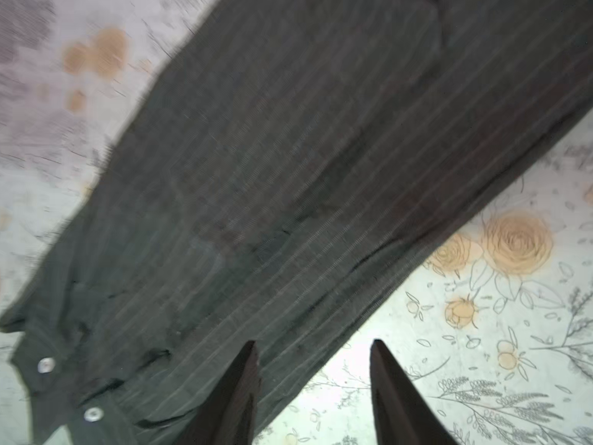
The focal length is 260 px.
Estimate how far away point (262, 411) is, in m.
0.19
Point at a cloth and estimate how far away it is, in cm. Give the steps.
Position in the image: (345, 112)
Edge pixels: (192, 39), (411, 270)
Apparent size = √((411 - 192)² + (270 - 39)²) = 318 px
Physical size ≈ 23.4 cm
Distance = focal length × physical size / apparent size = 260 × 23.4 / 318 = 19.1 cm
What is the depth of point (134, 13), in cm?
23.4
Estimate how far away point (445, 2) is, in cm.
16.6
